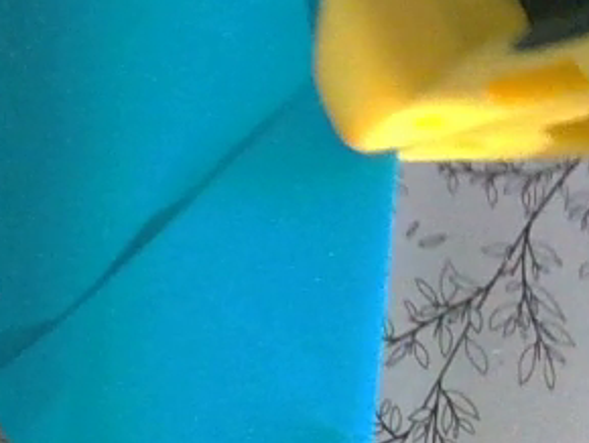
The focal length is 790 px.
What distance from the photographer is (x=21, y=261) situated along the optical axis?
0.14 m

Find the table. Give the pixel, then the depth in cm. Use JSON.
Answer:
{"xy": [573, 350], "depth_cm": 16.4}

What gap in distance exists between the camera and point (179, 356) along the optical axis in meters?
0.12

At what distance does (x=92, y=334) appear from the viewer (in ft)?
0.42

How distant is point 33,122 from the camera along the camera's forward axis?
136 millimetres

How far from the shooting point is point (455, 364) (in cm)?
15.9

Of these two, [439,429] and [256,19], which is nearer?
[256,19]

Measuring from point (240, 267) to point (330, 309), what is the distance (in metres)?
0.01

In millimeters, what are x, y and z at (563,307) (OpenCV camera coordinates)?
(53, 17, 167)

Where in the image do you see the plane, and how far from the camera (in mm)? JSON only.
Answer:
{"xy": [124, 208], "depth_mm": 128}

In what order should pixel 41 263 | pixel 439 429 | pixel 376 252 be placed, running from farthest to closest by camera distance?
pixel 439 429, pixel 41 263, pixel 376 252

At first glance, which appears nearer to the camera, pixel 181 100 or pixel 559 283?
pixel 181 100

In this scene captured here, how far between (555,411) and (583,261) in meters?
0.03

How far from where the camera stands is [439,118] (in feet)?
0.31

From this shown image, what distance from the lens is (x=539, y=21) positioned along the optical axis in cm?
7.3

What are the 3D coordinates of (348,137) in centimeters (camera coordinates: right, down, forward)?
(0.7, -1.1, 10.7)

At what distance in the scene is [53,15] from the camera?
0.449 feet

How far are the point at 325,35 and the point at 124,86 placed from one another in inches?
1.62

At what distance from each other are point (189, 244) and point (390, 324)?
0.174ft
